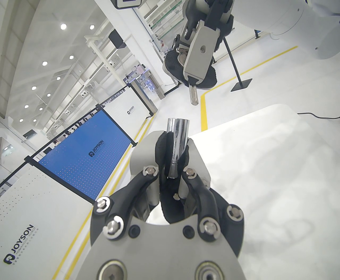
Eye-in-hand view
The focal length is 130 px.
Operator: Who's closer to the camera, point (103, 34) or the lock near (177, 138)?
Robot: lock near (177, 138)
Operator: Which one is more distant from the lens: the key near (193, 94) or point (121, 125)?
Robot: point (121, 125)
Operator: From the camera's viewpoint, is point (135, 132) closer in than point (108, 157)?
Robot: Nope
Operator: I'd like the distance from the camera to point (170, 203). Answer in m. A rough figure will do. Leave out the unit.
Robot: 0.1
